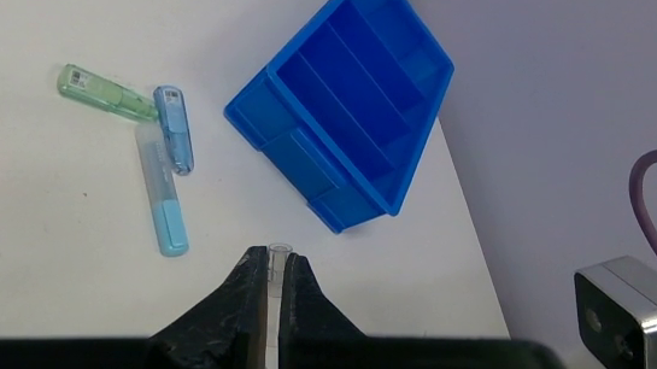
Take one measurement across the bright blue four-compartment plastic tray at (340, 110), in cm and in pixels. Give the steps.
Actual size ≈ 19.8 cm
Opposite edges: (296, 35), (418, 160)
Apparent size = √((418 - 296)² + (160 - 35)²) = 175 px
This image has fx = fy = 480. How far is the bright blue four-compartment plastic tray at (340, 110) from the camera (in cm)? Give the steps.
Distance = focal length × actual size / apparent size = 480 × 19.8 / 175 = 54.3 cm
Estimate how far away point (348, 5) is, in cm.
61.1
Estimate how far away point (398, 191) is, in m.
0.504
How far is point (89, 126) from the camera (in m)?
0.387
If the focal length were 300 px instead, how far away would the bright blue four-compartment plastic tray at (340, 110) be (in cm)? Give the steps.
Distance = focal length × actual size / apparent size = 300 × 19.8 / 175 = 33.9 cm
